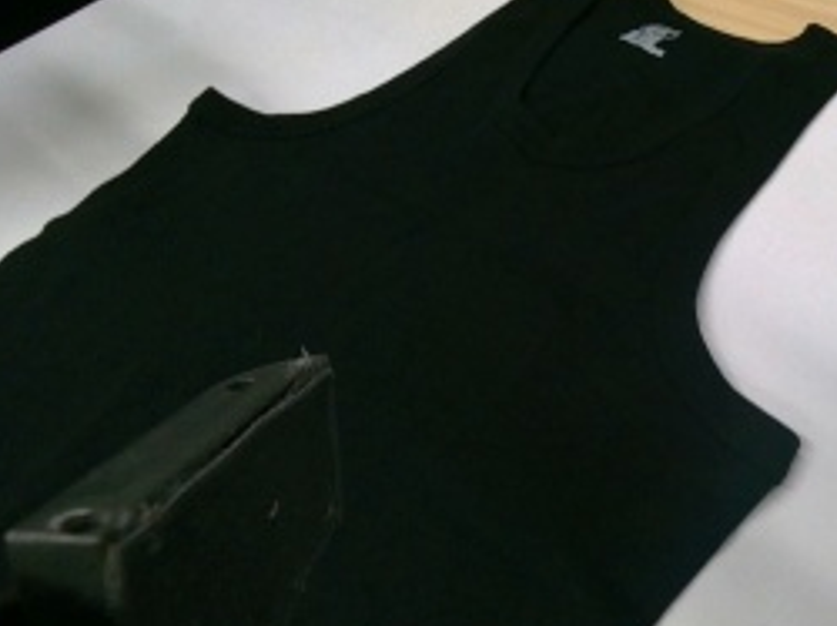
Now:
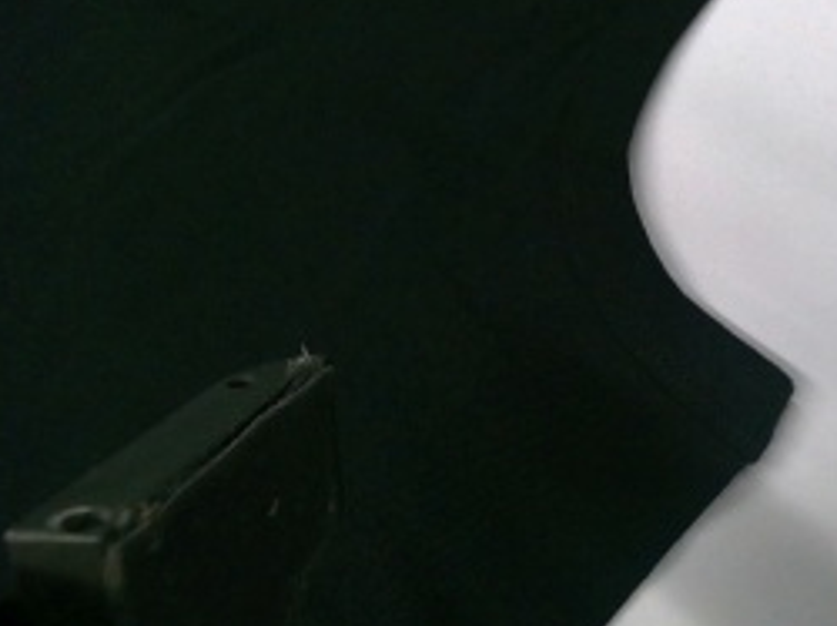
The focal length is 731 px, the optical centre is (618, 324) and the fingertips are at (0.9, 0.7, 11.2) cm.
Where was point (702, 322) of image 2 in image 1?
[739, 400]
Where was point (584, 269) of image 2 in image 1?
[668, 368]
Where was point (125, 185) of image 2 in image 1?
[355, 309]
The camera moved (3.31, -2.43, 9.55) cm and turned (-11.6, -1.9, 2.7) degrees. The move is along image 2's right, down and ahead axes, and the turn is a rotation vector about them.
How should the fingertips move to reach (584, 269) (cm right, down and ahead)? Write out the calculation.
In image 1: (668, 368)
Lens distortion: small
Without the rotation = (668, 368) rotated by (11.6, 1.9, -2.7) degrees = (692, 216)
Disparity in x = 692 - 584 = 108 px
Pixels from centre = 692 - 618 = 74 px
Depth = (focal length * move right - pixels from centre * move ahead) / disparity = (731 * 3.31 - 74 * 9.55) / 108 = (2419.61 - 706.7) / 108 = 1712.91 / 108 = 15.9 cm
Right of the camera = (x - centre x) * depth / focal length = (584 - 618) * 15.9 / 731 = -0.7 cm
Down from the camera = (y - centre y) * depth / focal length = (269 - 324) * 15.9 / 731 = -1.2 cm
Offset = (right, down, depth) - fingertips = (-0.7, -1.2, 15.9) - (0.9, 0.7, 11.2) = (-1.6, -1.9, 4.7) cm
Between the fingers? no
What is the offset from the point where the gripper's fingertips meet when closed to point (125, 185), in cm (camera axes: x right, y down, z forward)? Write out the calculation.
In image 1: (355, 309)
Lens distortion: small
Without the rotation = (355, 309) rotated by (11.6, 1.9, -2.7) degrees = (372, 172)
Disparity in x = 372 - 125 = 247 px
Pixels from centre = 372 - 618 = -246 px
Depth = (focal length * move right - pixels from centre * move ahead) / disparity = (731 * 3.31 - (-246) * 9.55) / 247 = (2419.61 - (-2349.3)) / 247 = 4768.91 / 247 = 19.3 cm
Right of the camera ~ -13.2 cm
Down from the camera ~ -3.7 cm
Offset = (right, down, depth) - fingertips = (-13.2, -3.7, 19.3) - (0.9, 0.7, 11.2) = (-14.1, -4.4, 8.1) cm
Between the fingers? no
